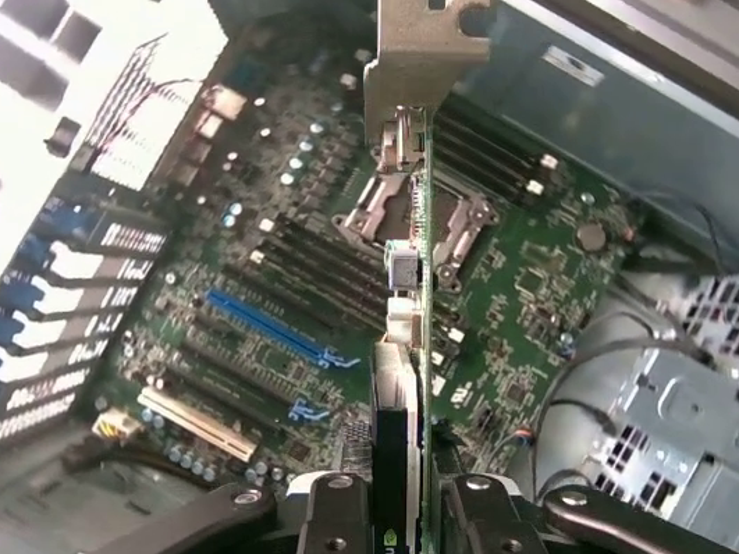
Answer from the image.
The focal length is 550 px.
The scene depth at the gpu @ 407,393 is 13.2 centimeters.
From the lens, the bracket @ 426,52 is about 11.4 centimeters away.
In this image, the depth of the point at 114,467 is roughly 34.9 centimeters.
